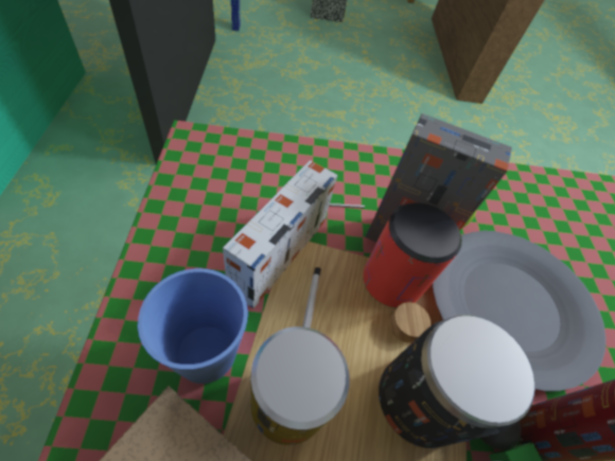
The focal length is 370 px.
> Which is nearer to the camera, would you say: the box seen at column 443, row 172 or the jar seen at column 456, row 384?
the jar
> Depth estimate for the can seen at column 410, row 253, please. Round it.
35 cm
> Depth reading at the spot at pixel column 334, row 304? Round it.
43 cm
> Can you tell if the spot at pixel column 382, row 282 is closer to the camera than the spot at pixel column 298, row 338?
no
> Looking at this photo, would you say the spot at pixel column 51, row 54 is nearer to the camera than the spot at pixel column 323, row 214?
no
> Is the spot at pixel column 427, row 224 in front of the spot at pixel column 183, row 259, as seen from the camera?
yes
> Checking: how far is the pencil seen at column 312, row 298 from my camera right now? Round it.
42 cm
